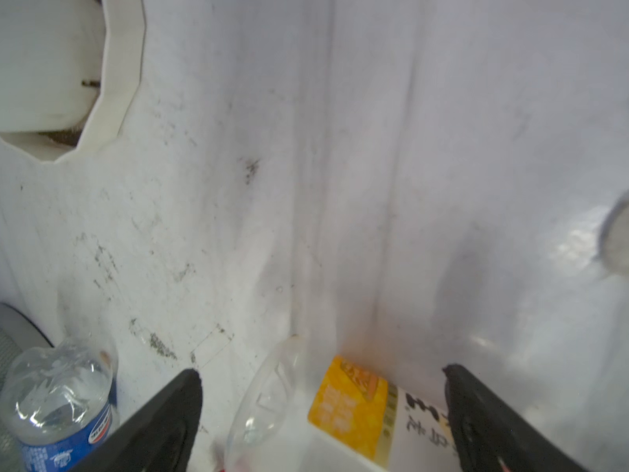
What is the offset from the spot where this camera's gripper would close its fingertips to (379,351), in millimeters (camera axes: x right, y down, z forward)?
(30, 4, 32)

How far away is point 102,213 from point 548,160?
0.797 ft

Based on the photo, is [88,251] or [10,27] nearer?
[10,27]

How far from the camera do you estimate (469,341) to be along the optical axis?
0.356ft

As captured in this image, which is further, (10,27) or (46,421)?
(46,421)

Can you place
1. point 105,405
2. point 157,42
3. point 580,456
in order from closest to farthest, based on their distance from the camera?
point 580,456, point 157,42, point 105,405

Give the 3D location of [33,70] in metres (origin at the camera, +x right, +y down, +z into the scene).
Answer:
(-0.125, -0.069, 0.118)

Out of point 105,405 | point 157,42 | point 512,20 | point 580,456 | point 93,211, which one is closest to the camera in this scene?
point 512,20

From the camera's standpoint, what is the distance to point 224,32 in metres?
0.113

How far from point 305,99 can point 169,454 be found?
0.124 metres

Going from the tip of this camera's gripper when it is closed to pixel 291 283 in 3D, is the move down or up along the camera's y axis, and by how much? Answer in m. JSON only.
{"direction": "up", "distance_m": 0.026}

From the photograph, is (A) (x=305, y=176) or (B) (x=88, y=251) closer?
(A) (x=305, y=176)

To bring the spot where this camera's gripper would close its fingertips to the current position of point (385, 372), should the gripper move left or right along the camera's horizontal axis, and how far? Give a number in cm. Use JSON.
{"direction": "right", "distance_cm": 3.4}

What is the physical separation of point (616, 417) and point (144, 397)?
301mm

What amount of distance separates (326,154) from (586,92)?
0.271 ft

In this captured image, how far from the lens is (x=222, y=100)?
12.3 cm

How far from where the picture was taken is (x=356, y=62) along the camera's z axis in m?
0.096

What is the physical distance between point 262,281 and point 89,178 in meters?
0.141

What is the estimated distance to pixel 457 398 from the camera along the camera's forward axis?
0.086 m

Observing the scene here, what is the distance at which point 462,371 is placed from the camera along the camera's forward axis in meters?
0.086

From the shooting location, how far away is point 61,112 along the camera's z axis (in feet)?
0.463

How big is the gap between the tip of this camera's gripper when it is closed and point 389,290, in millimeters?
46

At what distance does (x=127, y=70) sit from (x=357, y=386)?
181 mm

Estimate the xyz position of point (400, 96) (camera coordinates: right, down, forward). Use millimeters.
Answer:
(31, -47, 93)

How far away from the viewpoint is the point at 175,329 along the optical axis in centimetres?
18.9

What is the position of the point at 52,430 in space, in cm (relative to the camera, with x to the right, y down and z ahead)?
(-19.6, 13.6, 20.5)

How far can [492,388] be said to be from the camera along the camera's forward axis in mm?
111
